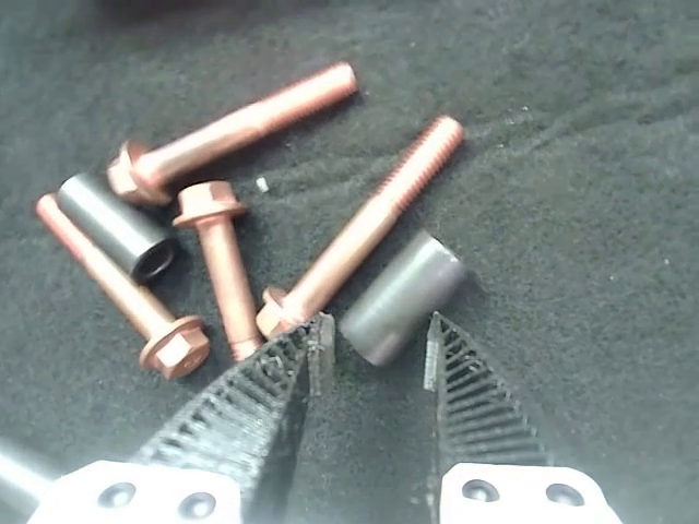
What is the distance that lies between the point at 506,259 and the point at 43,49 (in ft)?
0.563

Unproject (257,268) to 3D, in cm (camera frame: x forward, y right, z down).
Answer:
(16.0, -2.9, 0.4)

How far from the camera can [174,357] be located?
0.146 m

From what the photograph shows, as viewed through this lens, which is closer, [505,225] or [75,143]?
[505,225]

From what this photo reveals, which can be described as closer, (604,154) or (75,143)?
(604,154)

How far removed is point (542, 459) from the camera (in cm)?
8.6

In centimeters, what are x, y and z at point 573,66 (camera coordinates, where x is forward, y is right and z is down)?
(13.3, 6.1, -5.1)

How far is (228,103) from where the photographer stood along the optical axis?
16.0 centimetres

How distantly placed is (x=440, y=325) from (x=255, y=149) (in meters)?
0.079

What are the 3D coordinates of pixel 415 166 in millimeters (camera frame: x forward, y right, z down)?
(138, 19, -25)

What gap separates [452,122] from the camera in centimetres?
13.8

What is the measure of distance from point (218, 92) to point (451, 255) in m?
0.092

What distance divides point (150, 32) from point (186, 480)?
0.474 feet

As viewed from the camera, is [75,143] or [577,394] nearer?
[577,394]

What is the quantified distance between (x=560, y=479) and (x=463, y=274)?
6.5cm

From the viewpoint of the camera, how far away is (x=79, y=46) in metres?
0.171

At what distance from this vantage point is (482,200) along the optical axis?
0.141 meters

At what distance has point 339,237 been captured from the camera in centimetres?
14.3

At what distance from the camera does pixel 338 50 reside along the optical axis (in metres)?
0.153

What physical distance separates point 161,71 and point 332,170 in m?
0.067

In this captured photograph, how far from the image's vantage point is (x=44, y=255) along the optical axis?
6.94 inches
